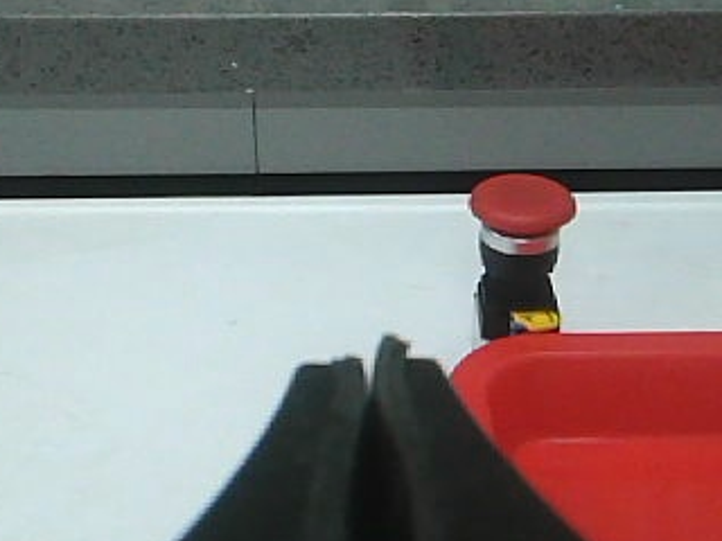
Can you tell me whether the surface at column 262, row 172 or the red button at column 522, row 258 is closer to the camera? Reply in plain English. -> Out of the surface at column 262, row 172 and the red button at column 522, row 258, closest to the camera is the red button at column 522, row 258.
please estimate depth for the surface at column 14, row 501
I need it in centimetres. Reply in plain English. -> From the viewpoint of this photo, the surface at column 14, row 501 is 37.9 centimetres away.
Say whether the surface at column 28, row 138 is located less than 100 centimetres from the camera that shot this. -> Yes
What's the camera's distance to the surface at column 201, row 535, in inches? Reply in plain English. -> The z-distance from the camera to the surface at column 201, row 535 is 3.3 inches.
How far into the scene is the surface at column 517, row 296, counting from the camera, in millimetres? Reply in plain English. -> From where the picture was taken, the surface at column 517, row 296 is about 405 millimetres away.
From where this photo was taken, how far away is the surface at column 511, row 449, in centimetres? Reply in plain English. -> Looking through the camera, the surface at column 511, row 449 is about 39.0 centimetres away.
